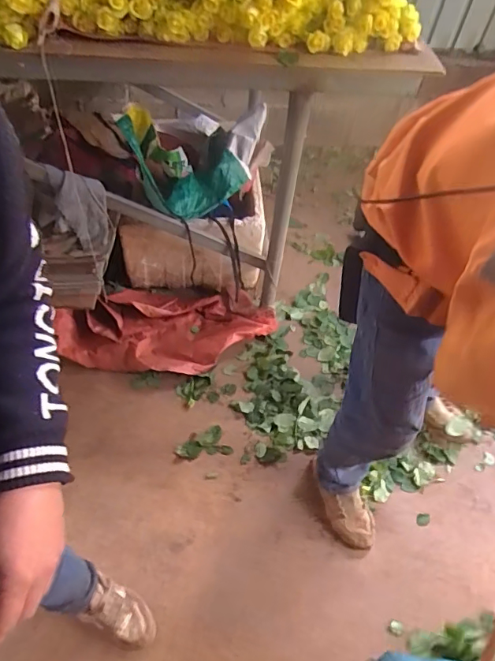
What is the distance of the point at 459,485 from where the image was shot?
1.35 m

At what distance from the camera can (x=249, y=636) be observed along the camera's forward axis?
108.5 cm

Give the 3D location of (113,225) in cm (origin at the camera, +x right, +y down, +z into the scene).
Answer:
(-38.5, -30.3, 138.1)

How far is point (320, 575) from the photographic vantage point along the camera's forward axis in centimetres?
116.5

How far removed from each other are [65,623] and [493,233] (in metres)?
1.16

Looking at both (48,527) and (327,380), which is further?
(327,380)

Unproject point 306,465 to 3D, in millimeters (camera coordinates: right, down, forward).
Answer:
(163, 376, 1333)

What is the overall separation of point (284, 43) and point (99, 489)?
3.800ft

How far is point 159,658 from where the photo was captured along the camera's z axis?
1036 mm

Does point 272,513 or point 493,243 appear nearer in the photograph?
point 493,243

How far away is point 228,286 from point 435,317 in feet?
3.51

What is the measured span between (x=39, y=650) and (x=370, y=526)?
0.80 m

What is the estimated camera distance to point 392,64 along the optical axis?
1.05 meters

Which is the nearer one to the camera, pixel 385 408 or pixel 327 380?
pixel 385 408

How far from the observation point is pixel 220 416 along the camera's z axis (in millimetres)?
1423

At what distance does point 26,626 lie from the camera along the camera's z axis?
1.04m

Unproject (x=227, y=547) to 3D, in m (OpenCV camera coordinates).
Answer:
(-0.050, 0.542, 1.197)

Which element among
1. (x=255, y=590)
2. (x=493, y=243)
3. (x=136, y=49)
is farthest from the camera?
(x=255, y=590)

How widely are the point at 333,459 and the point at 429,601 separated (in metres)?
0.43

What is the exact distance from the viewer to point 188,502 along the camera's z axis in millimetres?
1249

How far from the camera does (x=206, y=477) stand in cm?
130.1

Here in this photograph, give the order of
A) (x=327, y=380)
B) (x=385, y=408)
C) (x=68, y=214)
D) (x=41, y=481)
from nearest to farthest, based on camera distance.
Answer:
(x=41, y=481) < (x=385, y=408) < (x=68, y=214) < (x=327, y=380)

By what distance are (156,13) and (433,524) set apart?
1.38 meters
